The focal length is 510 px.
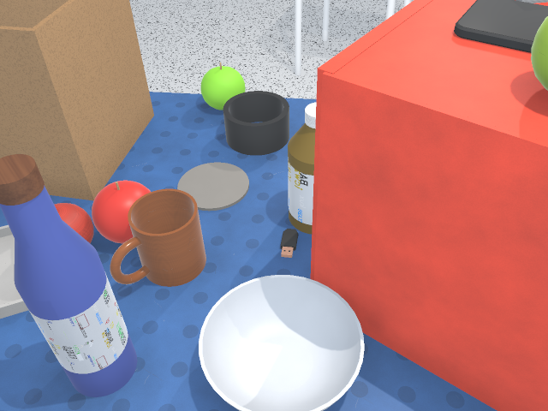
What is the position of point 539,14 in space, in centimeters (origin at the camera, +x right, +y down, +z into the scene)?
(20.0, -14.4, 38.4)

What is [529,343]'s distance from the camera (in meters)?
0.36

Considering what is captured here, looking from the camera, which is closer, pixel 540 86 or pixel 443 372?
pixel 540 86

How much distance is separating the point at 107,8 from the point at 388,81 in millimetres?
425

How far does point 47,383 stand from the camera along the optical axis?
1.503 feet

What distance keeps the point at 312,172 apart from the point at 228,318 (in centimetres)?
17.0

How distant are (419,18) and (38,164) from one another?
1.520ft

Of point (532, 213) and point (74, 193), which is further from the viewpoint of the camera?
point (74, 193)

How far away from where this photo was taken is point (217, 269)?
21.71 inches

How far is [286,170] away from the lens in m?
0.67

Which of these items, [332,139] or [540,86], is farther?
[332,139]

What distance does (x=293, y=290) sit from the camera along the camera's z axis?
489 millimetres

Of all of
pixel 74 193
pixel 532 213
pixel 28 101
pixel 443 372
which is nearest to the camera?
pixel 532 213

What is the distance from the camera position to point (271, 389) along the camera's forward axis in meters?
0.44

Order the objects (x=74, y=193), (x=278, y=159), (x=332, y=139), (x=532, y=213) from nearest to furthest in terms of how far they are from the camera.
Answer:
1. (x=532, y=213)
2. (x=332, y=139)
3. (x=74, y=193)
4. (x=278, y=159)

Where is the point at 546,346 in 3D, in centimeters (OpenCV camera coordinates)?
(19.0, 9.8, 35.5)

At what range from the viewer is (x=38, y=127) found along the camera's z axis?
0.57m

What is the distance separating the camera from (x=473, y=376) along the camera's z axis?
0.42 meters

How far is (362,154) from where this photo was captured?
1.185ft

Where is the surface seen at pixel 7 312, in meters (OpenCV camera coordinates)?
(-0.267, 0.107, 0.510)

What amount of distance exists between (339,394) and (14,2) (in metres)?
0.66

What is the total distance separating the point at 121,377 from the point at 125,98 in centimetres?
38.6

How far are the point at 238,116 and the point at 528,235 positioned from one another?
498 mm
